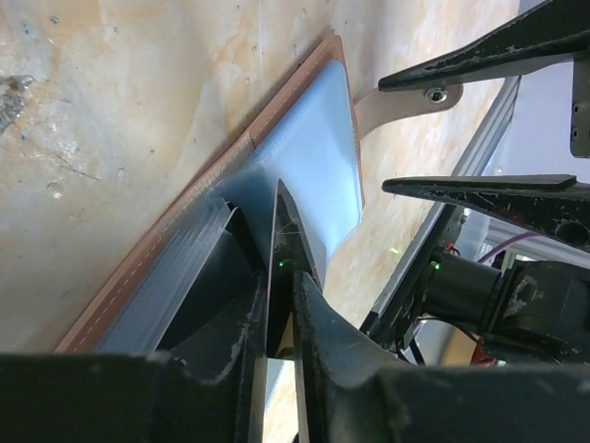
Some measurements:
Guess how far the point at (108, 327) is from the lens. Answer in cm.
It's roughly 11.0 cm from the lens.
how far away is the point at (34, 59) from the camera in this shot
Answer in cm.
Approximately 8.1 cm.
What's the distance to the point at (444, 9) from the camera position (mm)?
I'd say 259 mm.
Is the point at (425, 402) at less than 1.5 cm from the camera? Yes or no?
no
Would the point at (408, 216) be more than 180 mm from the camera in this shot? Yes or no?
yes
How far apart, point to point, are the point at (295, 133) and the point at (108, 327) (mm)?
83 mm or so.
